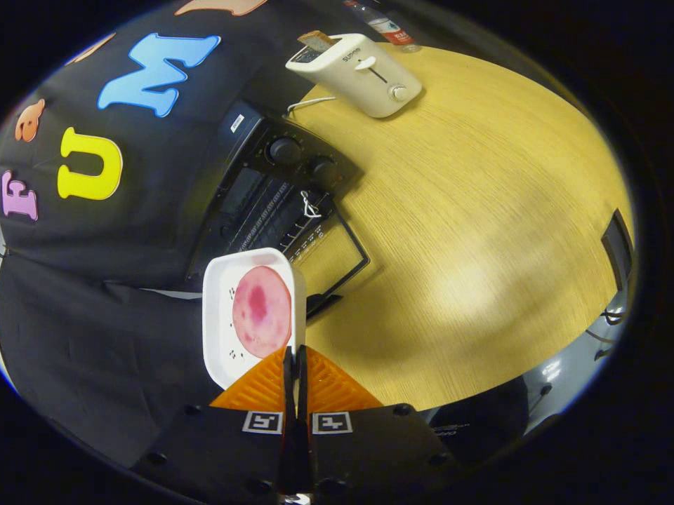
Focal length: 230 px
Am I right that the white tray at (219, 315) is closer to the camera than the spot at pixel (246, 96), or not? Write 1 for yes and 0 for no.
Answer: 1
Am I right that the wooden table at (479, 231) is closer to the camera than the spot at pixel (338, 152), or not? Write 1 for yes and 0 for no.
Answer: 1
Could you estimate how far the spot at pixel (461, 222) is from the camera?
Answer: Estimated at 22.4 cm.
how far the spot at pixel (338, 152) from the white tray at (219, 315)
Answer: ~27.3 cm
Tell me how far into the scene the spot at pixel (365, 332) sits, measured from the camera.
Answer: 28.1 cm from the camera.
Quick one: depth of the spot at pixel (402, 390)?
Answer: I'd estimate 21.1 cm.
